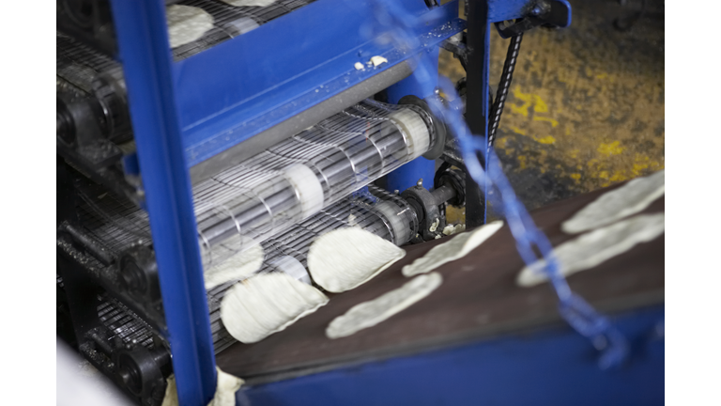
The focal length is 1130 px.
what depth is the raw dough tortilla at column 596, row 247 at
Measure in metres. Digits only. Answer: 1.07
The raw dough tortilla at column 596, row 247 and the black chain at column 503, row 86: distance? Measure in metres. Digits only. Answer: 0.54
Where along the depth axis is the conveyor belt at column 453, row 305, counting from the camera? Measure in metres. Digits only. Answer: 1.13
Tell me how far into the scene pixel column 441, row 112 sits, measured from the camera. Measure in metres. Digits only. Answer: 1.56
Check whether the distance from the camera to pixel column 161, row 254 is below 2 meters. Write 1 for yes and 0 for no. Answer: 1
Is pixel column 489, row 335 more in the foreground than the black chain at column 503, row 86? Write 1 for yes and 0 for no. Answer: 1
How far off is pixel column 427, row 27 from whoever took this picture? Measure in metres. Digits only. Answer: 1.51
